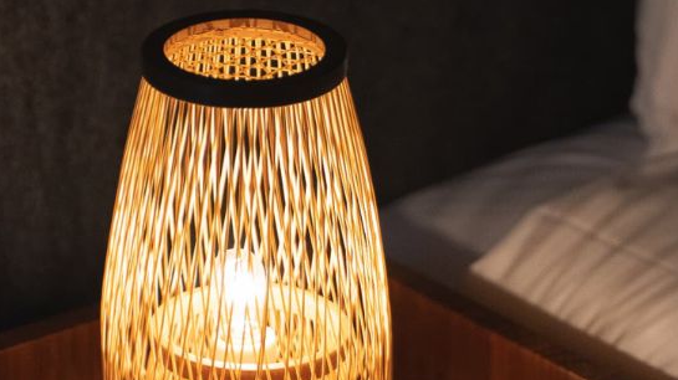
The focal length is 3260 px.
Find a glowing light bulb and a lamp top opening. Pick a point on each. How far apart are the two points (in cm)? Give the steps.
Glowing light bulb: at (244, 304), depth ≈ 169.7 cm
Lamp top opening: at (243, 60), depth ≈ 172.7 cm
Difference in the image plane ≈ 12.9 cm
Depth difference = 172.7 − 169.7 = 3.0 cm
Total distance = √(difference in the image plane² + depth difference²) = √(12.9² + 3.0²) = 13.2 cm
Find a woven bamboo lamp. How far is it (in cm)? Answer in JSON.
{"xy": [245, 271], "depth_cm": 169.3}
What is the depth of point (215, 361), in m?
1.695
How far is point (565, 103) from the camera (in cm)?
227.9
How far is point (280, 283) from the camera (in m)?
1.701
